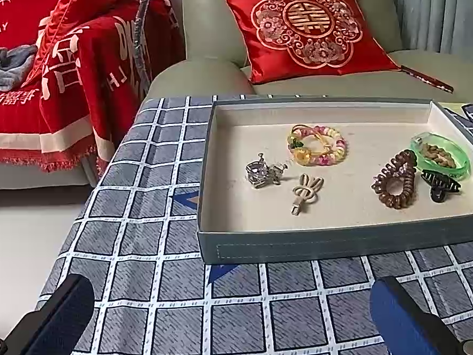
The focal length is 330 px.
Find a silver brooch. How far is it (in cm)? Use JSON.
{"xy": [264, 173], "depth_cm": 30.3}
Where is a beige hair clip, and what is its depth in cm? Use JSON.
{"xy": [305, 192], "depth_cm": 28.9}
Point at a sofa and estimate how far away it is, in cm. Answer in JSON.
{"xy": [2, 41], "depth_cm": 118.3}
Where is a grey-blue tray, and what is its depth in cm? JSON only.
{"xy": [355, 242], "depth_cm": 22.3}
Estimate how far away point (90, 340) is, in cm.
19.4
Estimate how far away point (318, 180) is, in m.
0.300
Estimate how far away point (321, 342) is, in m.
0.185
